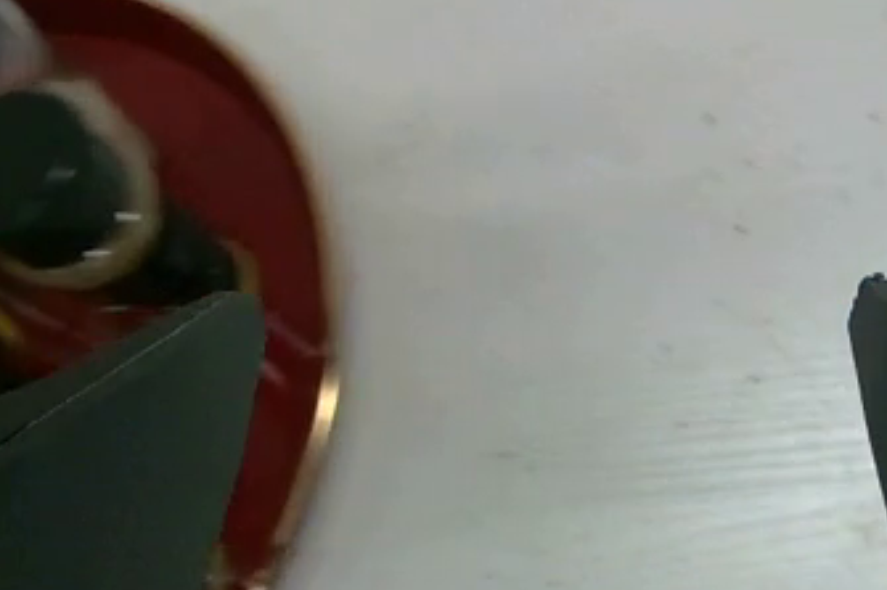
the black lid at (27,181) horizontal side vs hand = left
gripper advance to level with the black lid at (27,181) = 7.2 cm
